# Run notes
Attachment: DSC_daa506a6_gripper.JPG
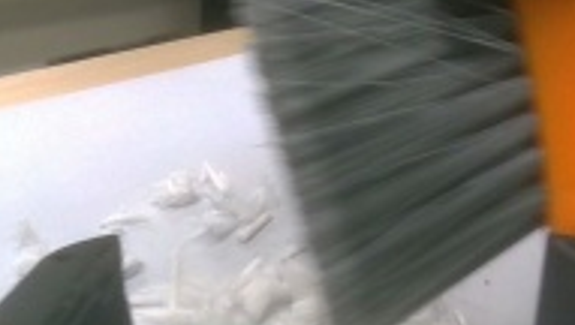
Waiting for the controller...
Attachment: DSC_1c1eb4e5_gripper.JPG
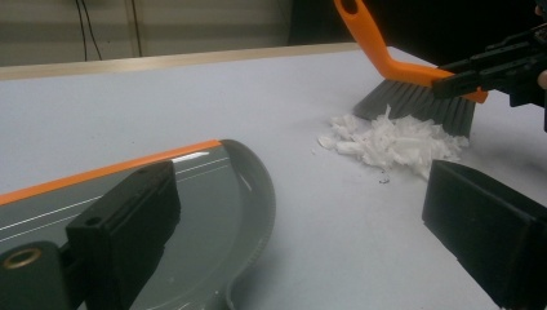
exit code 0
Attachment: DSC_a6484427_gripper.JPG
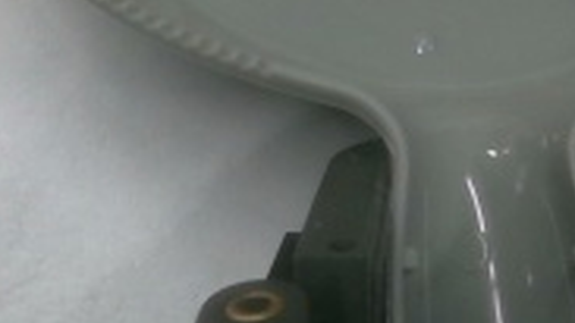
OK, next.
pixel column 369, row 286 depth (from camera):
73 millimetres.
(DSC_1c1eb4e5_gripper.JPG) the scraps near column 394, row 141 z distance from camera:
308 millimetres.
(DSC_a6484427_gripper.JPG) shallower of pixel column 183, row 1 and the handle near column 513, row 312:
The handle near column 513, row 312.
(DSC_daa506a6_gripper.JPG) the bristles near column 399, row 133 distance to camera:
122 millimetres.
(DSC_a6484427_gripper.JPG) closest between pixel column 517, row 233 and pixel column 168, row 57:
Pixel column 517, row 233.
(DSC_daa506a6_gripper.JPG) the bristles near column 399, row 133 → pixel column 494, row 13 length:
32 millimetres.
